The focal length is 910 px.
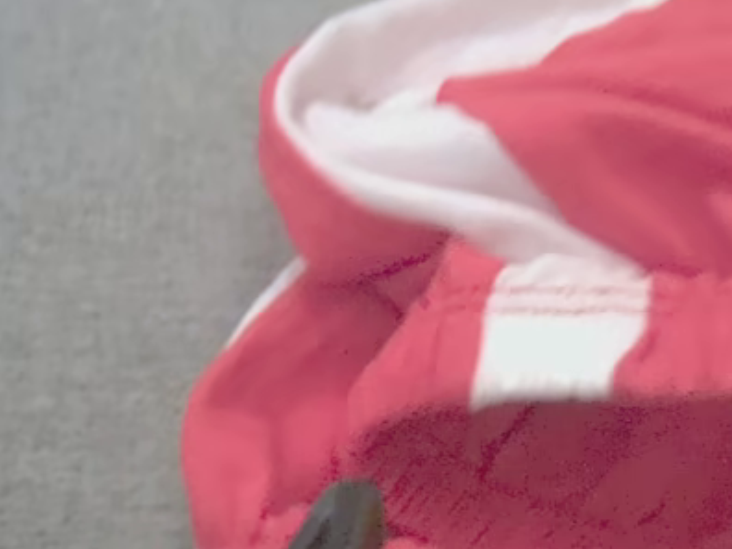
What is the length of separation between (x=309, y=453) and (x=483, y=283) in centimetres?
3.3

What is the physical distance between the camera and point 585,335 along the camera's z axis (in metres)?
0.106

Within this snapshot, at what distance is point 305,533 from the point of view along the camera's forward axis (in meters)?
0.091

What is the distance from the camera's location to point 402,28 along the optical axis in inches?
7.63

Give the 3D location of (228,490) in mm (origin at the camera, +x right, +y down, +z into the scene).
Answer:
(-17, 27, 115)

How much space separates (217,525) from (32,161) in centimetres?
10.1

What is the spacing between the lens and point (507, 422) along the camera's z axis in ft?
0.379

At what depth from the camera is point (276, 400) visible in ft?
0.420

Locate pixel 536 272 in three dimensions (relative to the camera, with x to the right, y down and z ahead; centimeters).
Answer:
(2.2, 0.0, 11.9)

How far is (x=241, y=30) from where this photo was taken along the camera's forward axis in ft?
0.761

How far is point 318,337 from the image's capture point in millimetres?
132

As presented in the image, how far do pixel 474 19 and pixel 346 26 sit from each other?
4.1 cm

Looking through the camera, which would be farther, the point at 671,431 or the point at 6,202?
the point at 6,202

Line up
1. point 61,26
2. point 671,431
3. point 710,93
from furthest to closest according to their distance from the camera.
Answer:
point 61,26 > point 710,93 > point 671,431

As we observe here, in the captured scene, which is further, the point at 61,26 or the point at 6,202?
the point at 61,26

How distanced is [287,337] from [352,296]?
0.011 m

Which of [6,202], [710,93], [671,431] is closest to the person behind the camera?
[671,431]

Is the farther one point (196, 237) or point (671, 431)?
point (196, 237)

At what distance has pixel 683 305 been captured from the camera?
10.5cm

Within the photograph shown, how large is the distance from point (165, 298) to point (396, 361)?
68mm

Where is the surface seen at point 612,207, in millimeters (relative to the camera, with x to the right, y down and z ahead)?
(33, -9, 121)

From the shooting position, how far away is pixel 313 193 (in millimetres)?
132

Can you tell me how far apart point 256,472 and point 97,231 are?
0.078 metres
